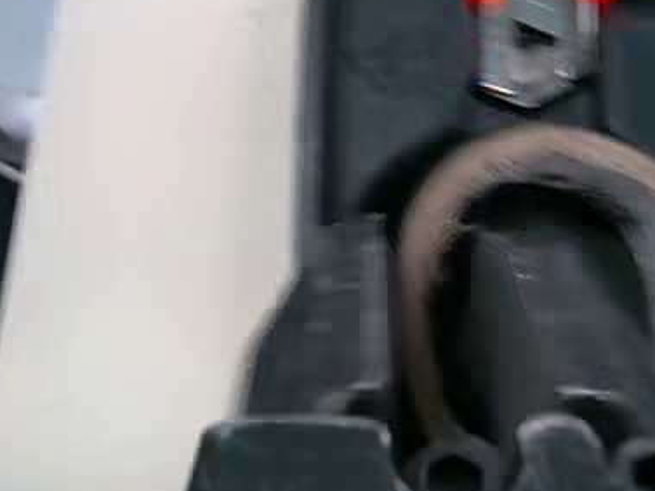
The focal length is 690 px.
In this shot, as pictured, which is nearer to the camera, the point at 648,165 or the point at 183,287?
the point at 648,165

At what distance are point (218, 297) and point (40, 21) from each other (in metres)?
0.248

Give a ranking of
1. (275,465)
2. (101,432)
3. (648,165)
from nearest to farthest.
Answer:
1. (275,465)
2. (648,165)
3. (101,432)

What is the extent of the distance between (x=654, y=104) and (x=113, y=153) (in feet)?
0.331

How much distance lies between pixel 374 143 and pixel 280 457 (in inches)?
2.34

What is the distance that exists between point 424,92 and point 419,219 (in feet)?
0.071

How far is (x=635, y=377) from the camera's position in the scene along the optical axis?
2.40 inches

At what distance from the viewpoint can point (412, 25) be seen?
107mm

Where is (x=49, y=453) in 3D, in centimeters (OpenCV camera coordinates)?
(-5.0, 3.8, 12.9)

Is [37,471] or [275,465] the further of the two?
[37,471]

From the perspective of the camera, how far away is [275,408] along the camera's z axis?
0.207 ft

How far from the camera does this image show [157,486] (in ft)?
0.405

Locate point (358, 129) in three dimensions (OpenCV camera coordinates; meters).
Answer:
(0.005, -0.018, 0.105)

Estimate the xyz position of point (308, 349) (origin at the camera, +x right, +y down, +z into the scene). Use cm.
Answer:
(-0.2, 1.0, 6.7)

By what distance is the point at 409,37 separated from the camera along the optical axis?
0.107 m

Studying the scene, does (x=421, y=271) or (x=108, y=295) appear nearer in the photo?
(x=421, y=271)

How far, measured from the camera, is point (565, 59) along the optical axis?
0.343ft

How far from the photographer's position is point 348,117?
10.5 cm

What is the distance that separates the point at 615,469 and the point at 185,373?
87 millimetres

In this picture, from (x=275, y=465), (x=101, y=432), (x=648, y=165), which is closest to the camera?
(x=275, y=465)

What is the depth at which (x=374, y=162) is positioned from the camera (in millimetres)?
104

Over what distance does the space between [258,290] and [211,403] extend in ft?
0.071

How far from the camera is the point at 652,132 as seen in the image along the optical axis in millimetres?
98
